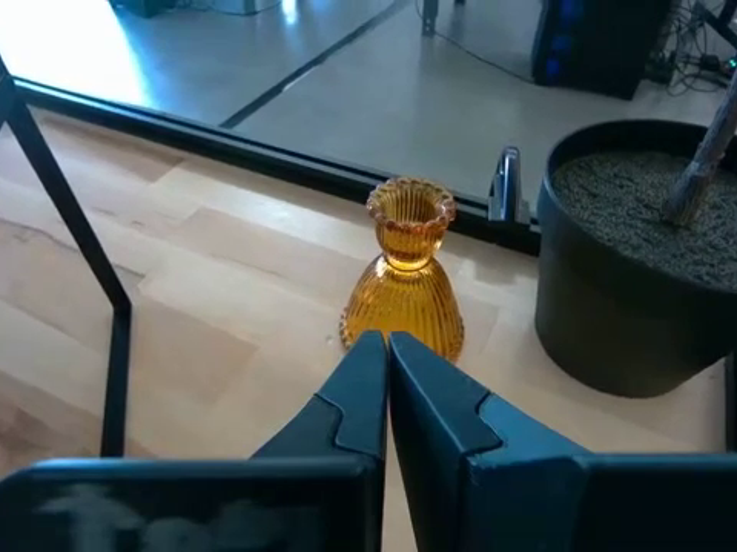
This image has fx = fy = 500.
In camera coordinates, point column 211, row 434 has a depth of 23.8 cm.
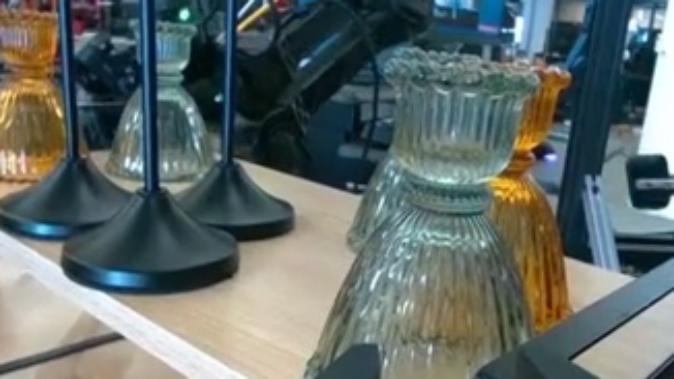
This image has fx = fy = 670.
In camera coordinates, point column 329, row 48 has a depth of 74.0 cm.
